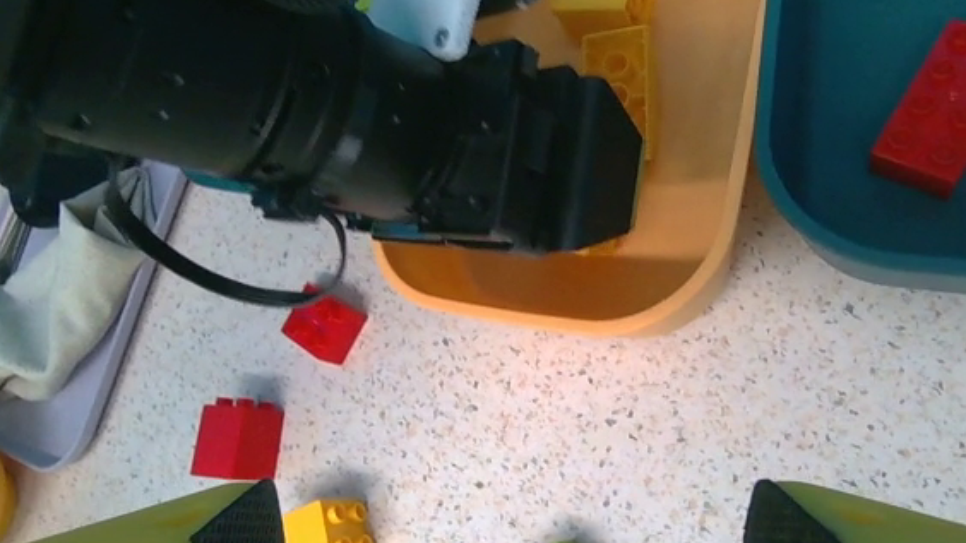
If a robot asked for the rightmost of the yellow brick at <334, 535> and the long red brick at <951, 98> picked the yellow brick at <334, 535>, did it make a mistake?
Yes
Seen from the wrist camera, if the long red brick at <951, 98> were carried over to a box held by the gripper, which way would the long red brick at <951, 98> move, left or right?
Left
